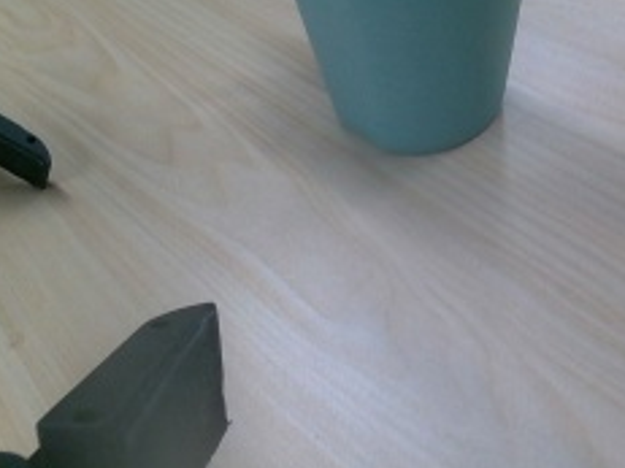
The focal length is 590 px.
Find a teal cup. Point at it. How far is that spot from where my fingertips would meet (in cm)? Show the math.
Where the fingertips would meet: pixel (432, 333), depth ≈ 11.2 cm
Teal cup: pixel (409, 33), depth ≈ 18.6 cm
Ahead = object depth − fingertip depth = 18.6 − 11.2 = 7.4 cm
Right of the fingertips ≈ -0.1 cm
Down from the fingertips ≈ -9.1 cm
Distance = √(ahead² + right² + down²) = √(7.4² + (-0.1)² + (-9.1)²) = 11.7 cm
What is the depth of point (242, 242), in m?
0.22
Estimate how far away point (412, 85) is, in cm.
20.3
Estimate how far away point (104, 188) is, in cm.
24.8
